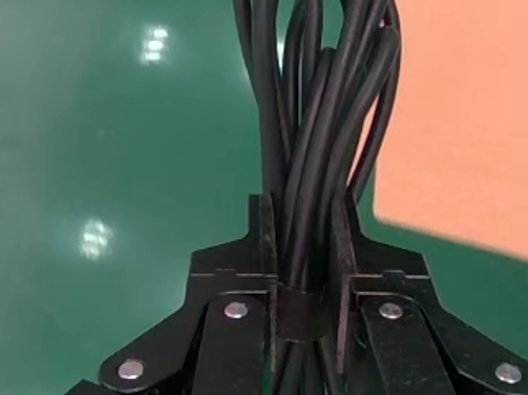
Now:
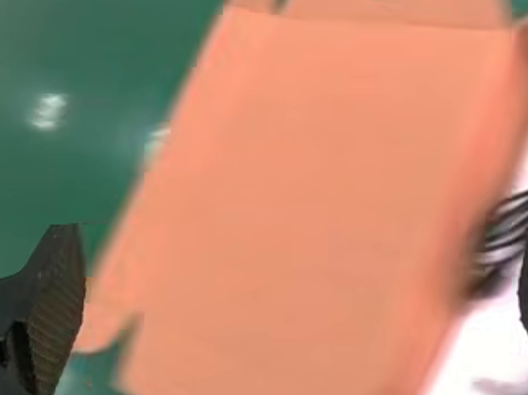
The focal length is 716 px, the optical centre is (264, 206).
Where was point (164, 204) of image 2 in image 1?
hidden
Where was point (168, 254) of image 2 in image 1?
[410, 107]
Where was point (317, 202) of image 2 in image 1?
out of view
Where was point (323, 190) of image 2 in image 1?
out of view
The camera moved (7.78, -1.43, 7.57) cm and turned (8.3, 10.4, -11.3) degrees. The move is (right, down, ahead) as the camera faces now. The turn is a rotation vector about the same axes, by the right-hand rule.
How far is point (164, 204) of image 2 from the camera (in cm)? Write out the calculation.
Same point in image 1: hidden, so can't triangulate
Estimated depth ≈ 48.4 cm
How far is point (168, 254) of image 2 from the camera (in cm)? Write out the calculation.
Same point in image 1: (410, 107)
Lens distortion: small
Without the rotation = (410, 107) rotated by (-8.3, -10.4, 11.3) degrees = (284, 229)
Shift in x = 284 - 168 = 116 px
Pixels from centre = 284 - 264 = 20 px
Depth = (focal length * move right - pixels from centre * move ahead) / shift = (716 * 7.78 - 20 * 7.57) / 116 = (5570.48 - 151.4) / 116 = 5419.08 / 116 = 46.7 cm
